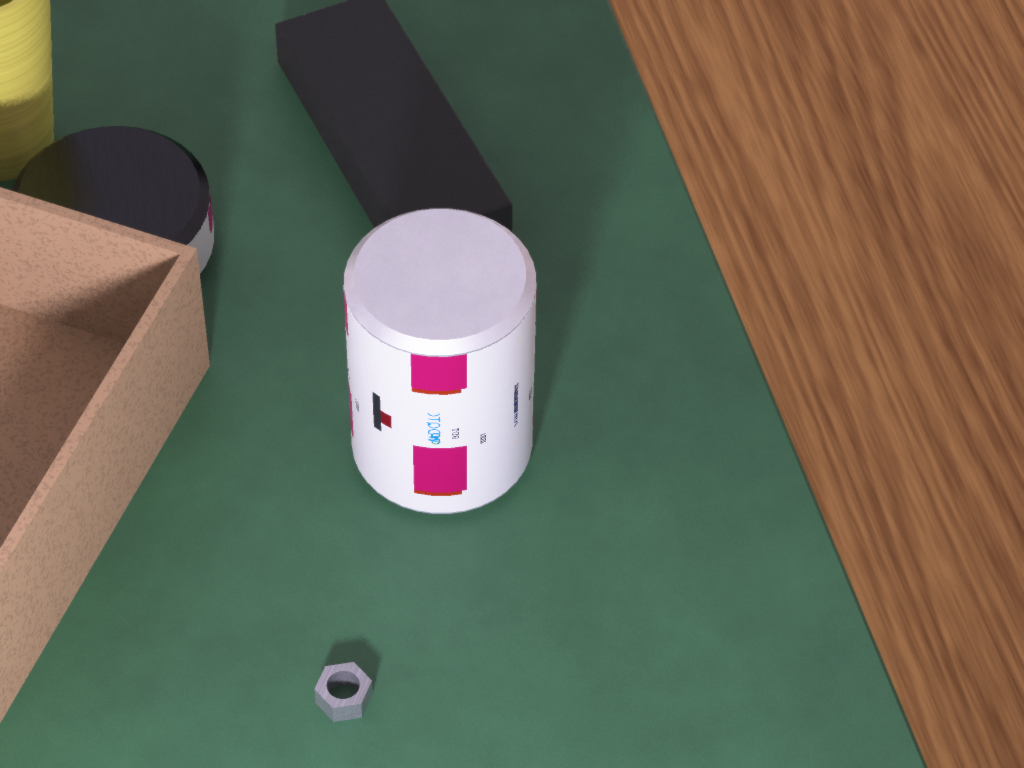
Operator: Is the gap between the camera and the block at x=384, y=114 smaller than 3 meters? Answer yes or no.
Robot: yes
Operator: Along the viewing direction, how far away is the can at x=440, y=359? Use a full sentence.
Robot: From the viewpoint of this photo, the can at x=440, y=359 is 1.118 meters away.
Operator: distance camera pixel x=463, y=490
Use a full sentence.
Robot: In this image, the depth of pixel x=463, y=490 is roughly 1.185 meters.
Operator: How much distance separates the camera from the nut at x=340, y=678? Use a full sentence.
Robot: By my estimate, the nut at x=340, y=678 is 1.145 meters from the camera.
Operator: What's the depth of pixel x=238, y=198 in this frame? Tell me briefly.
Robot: The distance from the camera to pixel x=238, y=198 is 1.305 meters.
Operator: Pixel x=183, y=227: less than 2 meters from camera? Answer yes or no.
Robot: yes
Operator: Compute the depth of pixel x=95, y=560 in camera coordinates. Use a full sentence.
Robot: The estimated depth of pixel x=95, y=560 from the camera is 1.185 meters.
